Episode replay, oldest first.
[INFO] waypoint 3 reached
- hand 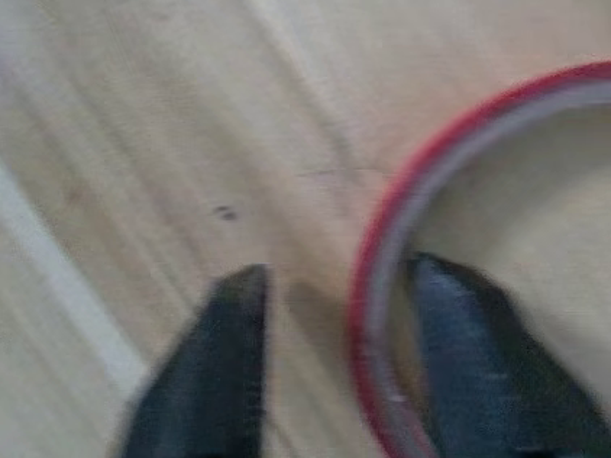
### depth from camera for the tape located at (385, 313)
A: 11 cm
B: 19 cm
A

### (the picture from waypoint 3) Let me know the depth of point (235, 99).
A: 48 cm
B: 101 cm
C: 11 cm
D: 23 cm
C

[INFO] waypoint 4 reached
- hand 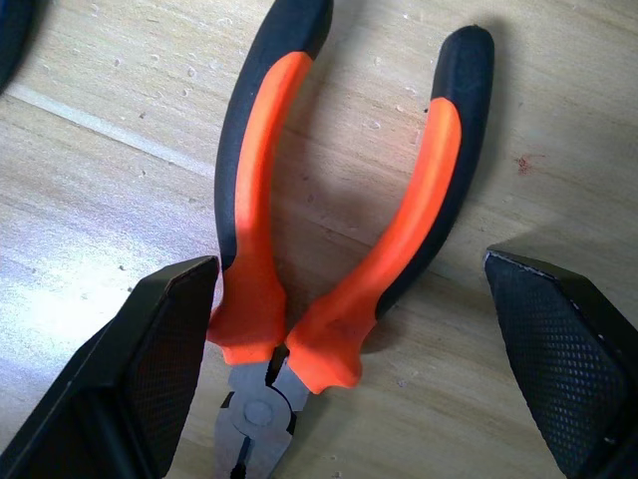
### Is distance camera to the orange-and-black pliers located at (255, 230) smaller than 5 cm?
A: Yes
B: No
B

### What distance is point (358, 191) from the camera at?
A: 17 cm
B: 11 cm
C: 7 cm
B

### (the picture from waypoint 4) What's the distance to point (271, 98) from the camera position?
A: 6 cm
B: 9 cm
B

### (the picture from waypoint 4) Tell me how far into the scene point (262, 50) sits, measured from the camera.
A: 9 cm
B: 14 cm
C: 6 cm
A

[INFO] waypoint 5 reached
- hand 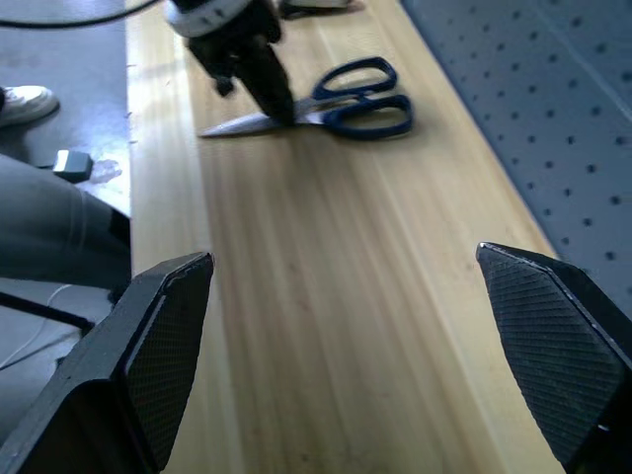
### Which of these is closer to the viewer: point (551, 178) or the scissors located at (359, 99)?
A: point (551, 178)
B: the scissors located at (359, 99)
A

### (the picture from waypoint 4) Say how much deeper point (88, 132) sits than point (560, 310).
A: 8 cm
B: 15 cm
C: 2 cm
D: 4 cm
D

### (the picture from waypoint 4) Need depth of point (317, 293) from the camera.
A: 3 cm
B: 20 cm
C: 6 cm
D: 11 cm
D

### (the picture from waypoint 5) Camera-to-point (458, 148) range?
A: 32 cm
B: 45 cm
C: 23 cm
A

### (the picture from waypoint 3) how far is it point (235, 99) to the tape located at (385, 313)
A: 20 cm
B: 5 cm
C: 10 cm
B

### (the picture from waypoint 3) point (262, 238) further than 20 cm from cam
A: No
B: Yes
A

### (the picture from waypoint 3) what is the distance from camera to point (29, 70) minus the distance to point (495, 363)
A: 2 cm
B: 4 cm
B

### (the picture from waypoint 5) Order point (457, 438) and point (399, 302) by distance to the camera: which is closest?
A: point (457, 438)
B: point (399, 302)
A

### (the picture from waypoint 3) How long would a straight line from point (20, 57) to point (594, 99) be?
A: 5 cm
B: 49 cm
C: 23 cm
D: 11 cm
D

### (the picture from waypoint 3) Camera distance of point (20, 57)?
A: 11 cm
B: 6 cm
A

